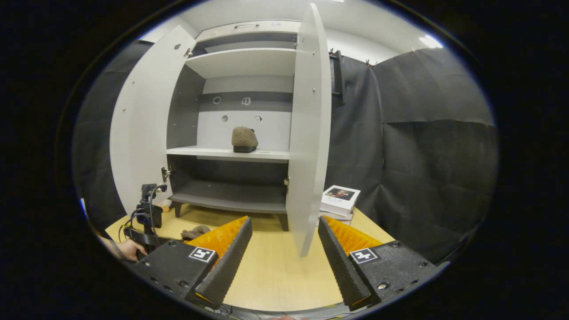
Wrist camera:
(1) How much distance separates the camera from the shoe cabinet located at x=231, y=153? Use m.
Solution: 0.409 metres
